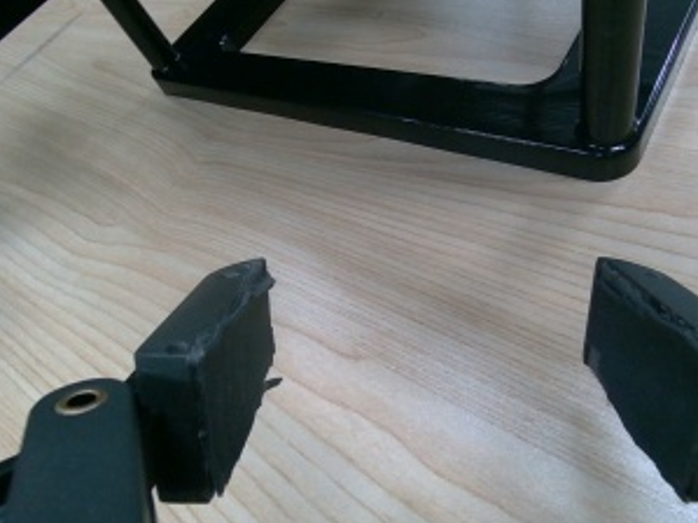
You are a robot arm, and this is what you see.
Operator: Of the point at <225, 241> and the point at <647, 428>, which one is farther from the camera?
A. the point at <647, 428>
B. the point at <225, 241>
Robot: B
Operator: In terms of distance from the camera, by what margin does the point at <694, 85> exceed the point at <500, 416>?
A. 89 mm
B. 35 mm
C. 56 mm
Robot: B
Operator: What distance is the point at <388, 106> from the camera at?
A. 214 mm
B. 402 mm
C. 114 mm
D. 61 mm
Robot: A
